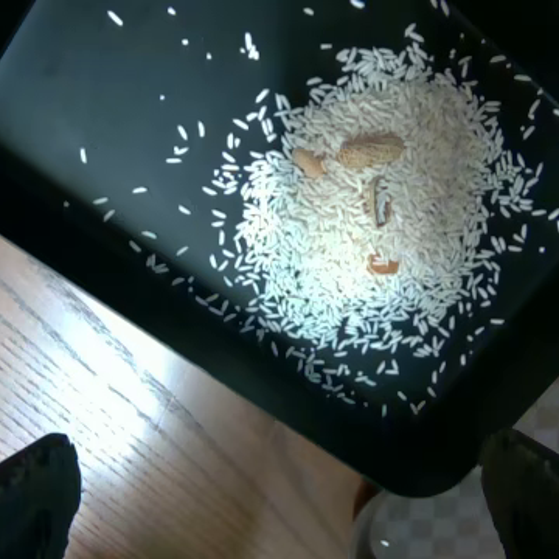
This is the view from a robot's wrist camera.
Query: How far does the black tray located at (413,455) sit from the gripper fingertips? Measure in meters. No need to be exact.
Result: 0.17 meters.
